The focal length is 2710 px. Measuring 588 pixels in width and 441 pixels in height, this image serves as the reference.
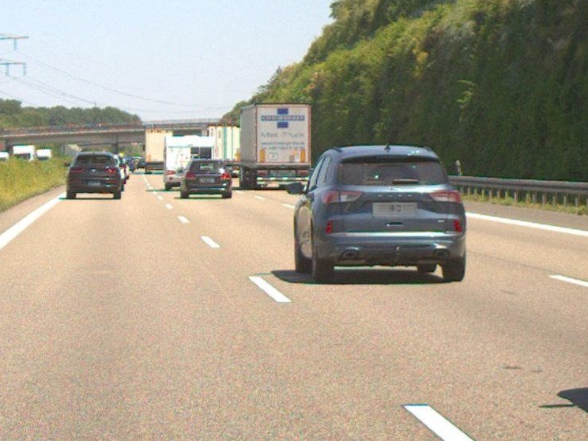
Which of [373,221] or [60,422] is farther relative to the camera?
[373,221]

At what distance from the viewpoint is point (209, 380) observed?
18283 millimetres

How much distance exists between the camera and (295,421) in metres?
15.5

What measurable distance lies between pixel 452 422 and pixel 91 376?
3929mm

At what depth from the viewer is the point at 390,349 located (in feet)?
69.0

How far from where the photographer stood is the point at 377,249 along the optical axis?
30.9 meters

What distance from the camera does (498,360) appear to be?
20082 mm

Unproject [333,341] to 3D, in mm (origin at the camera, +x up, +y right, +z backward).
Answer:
(-977, 315, -22011)

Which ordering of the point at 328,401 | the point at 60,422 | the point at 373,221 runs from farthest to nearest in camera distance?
the point at 373,221
the point at 328,401
the point at 60,422

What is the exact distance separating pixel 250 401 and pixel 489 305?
1050 cm

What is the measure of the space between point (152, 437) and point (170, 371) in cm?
442

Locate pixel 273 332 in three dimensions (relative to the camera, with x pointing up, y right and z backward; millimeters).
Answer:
(-950, -169, -23141)

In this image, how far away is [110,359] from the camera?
786 inches

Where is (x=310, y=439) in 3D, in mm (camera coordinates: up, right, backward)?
(-1170, 92, -14623)

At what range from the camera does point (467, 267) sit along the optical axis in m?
32.0

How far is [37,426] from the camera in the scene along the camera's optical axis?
602 inches

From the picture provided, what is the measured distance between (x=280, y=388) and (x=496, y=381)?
5.01ft

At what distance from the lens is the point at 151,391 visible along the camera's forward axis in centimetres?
1753

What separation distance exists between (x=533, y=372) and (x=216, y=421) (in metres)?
4.15

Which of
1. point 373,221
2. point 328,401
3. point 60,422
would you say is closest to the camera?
point 60,422

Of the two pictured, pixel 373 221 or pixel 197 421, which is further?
pixel 373 221

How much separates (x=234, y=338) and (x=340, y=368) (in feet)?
10.2
